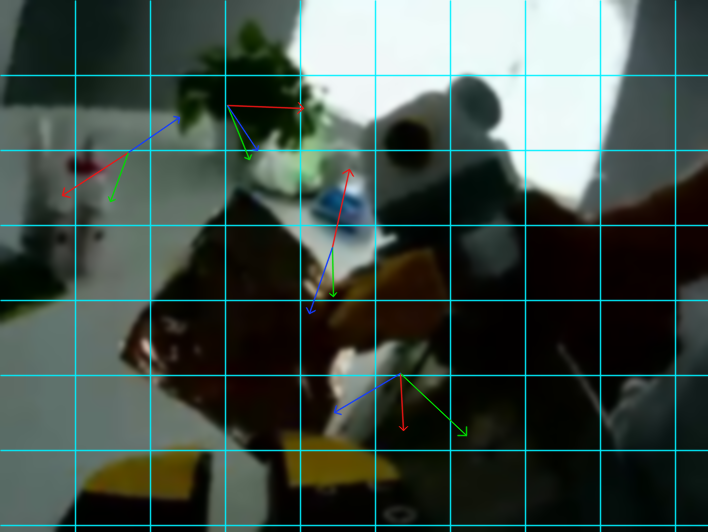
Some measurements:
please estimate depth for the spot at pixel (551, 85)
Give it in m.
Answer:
2.29 m
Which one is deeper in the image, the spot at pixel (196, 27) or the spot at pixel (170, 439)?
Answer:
The spot at pixel (196, 27)
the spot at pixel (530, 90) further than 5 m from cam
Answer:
No
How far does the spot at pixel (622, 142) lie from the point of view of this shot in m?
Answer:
2.23 m
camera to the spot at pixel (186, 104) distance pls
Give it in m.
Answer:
1.22 m
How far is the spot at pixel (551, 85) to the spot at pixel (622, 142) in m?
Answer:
0.47 m
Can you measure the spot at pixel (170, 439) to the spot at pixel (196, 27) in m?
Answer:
2.88 m
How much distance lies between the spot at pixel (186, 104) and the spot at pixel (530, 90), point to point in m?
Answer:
1.80 m
